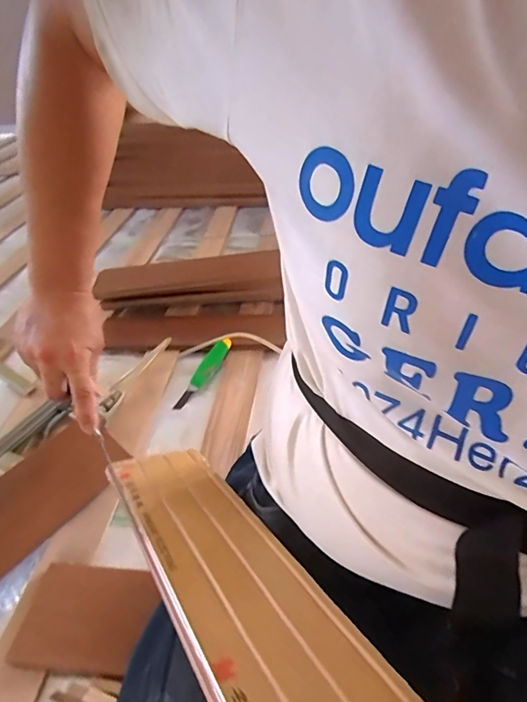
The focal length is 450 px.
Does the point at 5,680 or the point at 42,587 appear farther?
the point at 42,587

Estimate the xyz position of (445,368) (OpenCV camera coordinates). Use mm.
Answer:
(84, 8, 205)

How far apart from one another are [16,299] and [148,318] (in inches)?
20.41

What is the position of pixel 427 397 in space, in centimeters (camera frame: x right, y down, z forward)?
(8.0, 2.3, 21.9)

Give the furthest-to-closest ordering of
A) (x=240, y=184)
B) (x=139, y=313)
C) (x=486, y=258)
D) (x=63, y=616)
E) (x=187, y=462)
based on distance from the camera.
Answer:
(x=240, y=184) → (x=139, y=313) → (x=63, y=616) → (x=187, y=462) → (x=486, y=258)

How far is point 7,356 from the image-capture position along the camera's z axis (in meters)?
1.112

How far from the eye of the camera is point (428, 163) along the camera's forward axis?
6.63 inches

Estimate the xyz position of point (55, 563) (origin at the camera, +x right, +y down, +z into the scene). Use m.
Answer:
(-0.311, 0.319, 0.669)

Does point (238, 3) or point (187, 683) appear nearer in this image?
point (238, 3)

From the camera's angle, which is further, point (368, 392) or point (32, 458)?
point (32, 458)

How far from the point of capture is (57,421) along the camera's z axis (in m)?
0.904

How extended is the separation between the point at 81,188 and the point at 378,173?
13.28 inches

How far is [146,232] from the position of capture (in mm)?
1778

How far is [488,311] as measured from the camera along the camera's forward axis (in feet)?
0.602

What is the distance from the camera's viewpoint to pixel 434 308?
0.631ft

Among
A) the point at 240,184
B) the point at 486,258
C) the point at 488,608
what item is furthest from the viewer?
the point at 240,184

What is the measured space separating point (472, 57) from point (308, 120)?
0.069 metres

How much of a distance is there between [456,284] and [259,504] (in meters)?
0.327

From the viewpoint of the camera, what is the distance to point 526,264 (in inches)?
6.64

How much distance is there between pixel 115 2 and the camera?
0.275 m

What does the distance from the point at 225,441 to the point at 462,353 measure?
687 millimetres

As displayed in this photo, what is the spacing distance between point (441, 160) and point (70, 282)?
16.08 inches

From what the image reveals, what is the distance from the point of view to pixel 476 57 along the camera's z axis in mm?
145
